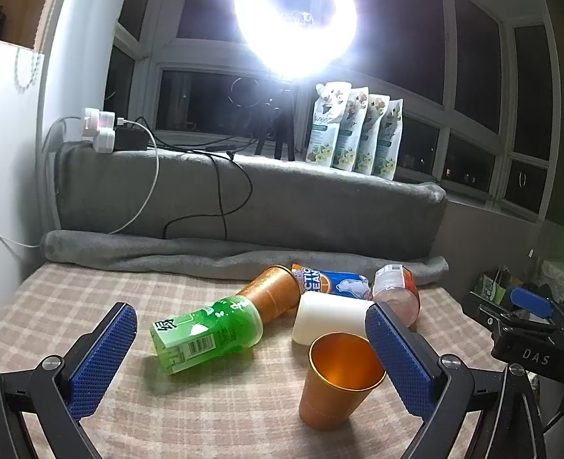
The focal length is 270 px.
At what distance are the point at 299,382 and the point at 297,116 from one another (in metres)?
1.12

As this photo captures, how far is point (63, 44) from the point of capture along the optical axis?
0.32 metres

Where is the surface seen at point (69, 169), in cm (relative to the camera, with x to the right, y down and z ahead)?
(-38.0, -10.8, 37.4)

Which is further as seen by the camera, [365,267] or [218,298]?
[365,267]

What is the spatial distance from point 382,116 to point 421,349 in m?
0.67

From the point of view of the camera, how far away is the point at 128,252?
0.40 meters

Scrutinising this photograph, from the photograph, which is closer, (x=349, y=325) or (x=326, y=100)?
(x=349, y=325)

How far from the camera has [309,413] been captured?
8.33 inches

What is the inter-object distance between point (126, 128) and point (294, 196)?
32.3 centimetres

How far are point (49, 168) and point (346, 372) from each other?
0.56 m

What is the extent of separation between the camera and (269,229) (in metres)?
0.49

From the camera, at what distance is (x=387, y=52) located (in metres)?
1.14

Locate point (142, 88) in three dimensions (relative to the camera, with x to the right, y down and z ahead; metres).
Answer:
(-0.577, -0.602, 0.934)

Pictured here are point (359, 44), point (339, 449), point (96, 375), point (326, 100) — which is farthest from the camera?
point (359, 44)

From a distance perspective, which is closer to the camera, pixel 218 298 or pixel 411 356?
pixel 411 356

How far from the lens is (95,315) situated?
0.953 feet

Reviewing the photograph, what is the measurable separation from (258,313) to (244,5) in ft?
1.79

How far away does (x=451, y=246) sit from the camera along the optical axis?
61.4cm

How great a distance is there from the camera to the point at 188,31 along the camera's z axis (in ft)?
3.01

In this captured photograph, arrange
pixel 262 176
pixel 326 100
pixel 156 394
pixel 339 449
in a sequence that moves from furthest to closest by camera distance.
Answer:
1. pixel 326 100
2. pixel 262 176
3. pixel 156 394
4. pixel 339 449

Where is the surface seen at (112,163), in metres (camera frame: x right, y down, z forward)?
(-0.287, -0.114, 0.393)

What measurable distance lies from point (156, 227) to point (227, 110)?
859mm

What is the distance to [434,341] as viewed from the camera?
0.37m
